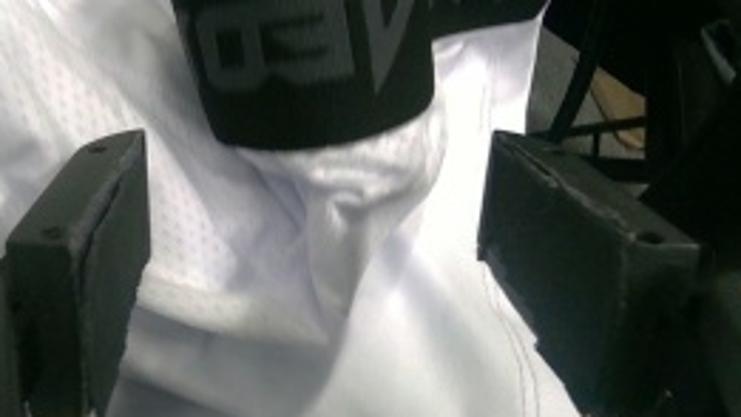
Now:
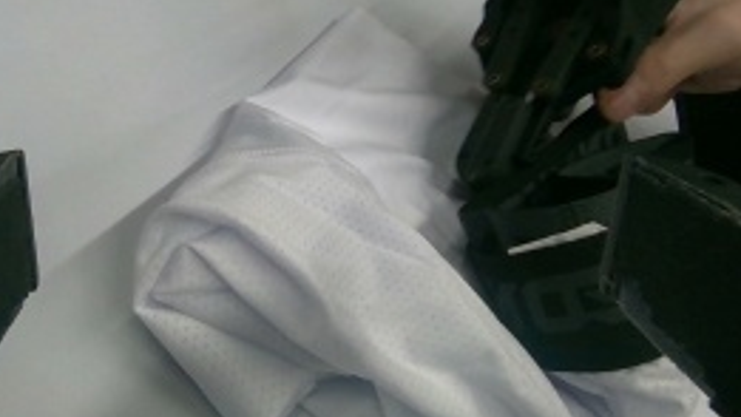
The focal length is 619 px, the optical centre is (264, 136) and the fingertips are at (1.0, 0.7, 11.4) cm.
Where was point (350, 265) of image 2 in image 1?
out of view
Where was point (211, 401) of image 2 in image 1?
out of view
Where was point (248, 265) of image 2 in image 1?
out of view
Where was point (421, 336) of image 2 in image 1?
out of view
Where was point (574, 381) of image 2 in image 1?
[263, 164]
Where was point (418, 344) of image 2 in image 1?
out of view
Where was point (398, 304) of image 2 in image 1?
out of view
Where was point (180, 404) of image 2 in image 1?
out of view
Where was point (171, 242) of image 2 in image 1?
out of view
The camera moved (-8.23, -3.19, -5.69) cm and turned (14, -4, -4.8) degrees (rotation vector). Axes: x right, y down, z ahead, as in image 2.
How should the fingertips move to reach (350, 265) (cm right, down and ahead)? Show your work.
Match in image 1: out of view, so can't triangulate
Depth ≈ 15.4 cm
Right of the camera = (x - centre x) · depth / focal length = (350 - 264) · 15.4 / 619 = 2.1 cm
Down from the camera = (y - centre y) · depth / focal length = (265 - 136) · 15.4 / 619 = 3.2 cm
From the fingertips = (right, down, depth) - fingertips = (2.1, 3.2, 15.4) - (1.0, 0.7, 11.4) = (1.1, 2.5, 4.0) cm
Is that point where the fingertips would close? no
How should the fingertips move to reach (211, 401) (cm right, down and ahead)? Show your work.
Match in image 1: out of view, so can't triangulate
Depth ≈ 15.1 cm
Right of the camera = (x - centre x) · depth / focal length = (211 - 264) · 15.1 / 619 = -1.3 cm
Down from the camera = (y - centre y) · depth / focal length = (401 - 136) · 15.1 / 619 = 6.5 cm
From the fingertips = (right, down, depth) - fingertips = (-1.3, 6.5, 15.1) - (1.0, 0.7, 11.4) = (-2.3, 5.8, 3.7) cm
Is that point where the fingertips would close? no
